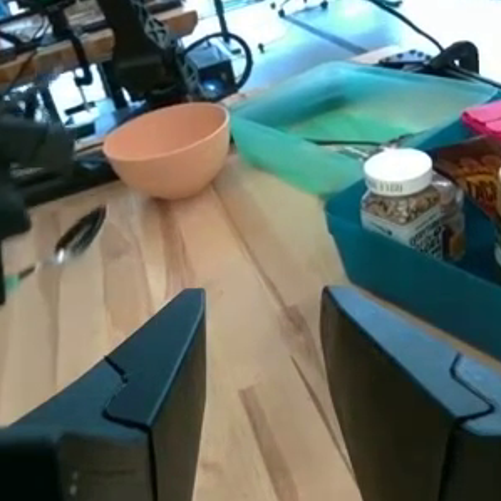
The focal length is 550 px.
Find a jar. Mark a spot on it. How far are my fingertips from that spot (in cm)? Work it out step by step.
Where the fingertips would meet: pixel (277, 317), depth ≈ 10.9 cm
Jar: pixel (401, 200), depth ≈ 36.2 cm
Ahead = object depth − fingertip depth = 36.2 − 10.9 = 25.3 cm
Right of the fingertips ≈ 10.7 cm
Down from the fingertips ≈ -3.5 cm
Straight-line distance = √(ahead² + right² + down²) = √(25.3² + 10.7² + (-3.5)²) = 27.7 cm
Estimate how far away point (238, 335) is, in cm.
42.4
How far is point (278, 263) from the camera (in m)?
0.489
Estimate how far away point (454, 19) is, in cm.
375.7
